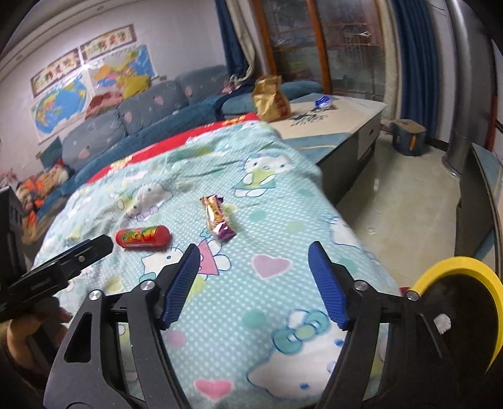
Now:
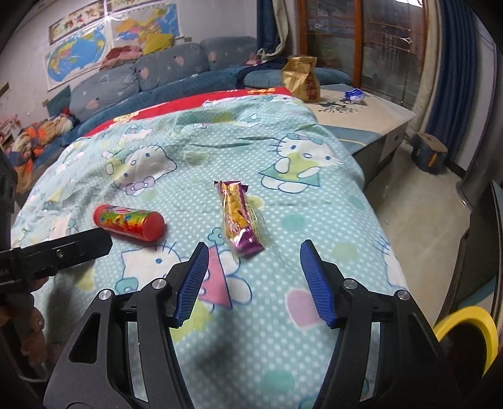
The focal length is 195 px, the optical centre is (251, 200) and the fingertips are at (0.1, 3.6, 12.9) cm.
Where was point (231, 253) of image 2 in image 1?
[215, 241]
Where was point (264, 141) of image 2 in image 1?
[234, 164]
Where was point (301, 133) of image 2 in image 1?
[262, 151]
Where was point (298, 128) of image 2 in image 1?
[260, 148]
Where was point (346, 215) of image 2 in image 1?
[295, 203]
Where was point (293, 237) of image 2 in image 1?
[257, 224]
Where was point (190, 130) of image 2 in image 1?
[179, 166]
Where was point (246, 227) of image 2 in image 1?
[222, 221]
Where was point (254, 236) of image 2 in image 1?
[228, 226]
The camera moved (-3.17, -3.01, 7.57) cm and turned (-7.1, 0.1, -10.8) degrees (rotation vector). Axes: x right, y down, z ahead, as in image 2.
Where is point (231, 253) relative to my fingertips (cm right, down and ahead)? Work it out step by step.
In image 1: (215, 241)
Lens distortion: small
Without the rotation = (215, 241) rotated by (7.1, -0.1, 10.8) degrees = (211, 209)
Parallax in y = 209 - 253 = -44 px
Pixels from centre = 209 - 200 = 9 px
Depth = (focal length · move down - pixels from centre · move ahead) / parallax = (195 · (-3.01) - 9 · 7.57) / (-44) = (-586.95 - 68.13) / (-44) = -655.08 / (-44) = 14.9 cm
Right of the camera ≈ -1.6 cm
Down from the camera ≈ 4.2 cm
Offset = (right, down, depth) - fingertips = (-1.6, 4.2, 14.9) - (0.1, 3.6, 12.9) = (-1.7, 0.6, 2.0) cm
Between the fingers? no
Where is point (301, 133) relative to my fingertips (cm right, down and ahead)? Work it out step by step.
In image 1: (262, 151)
Lens distortion: too large to triangulate
Estimated depth ≈ 26.3 cm
Right of the camera ≈ 7.2 cm
Down from the camera ≈ -9.7 cm
Offset = (right, down, depth) - fingertips = (7.2, -9.7, 26.3) - (0.1, 3.6, 12.9) = (7.1, -13.3, 13.4) cm
Between the fingers? no
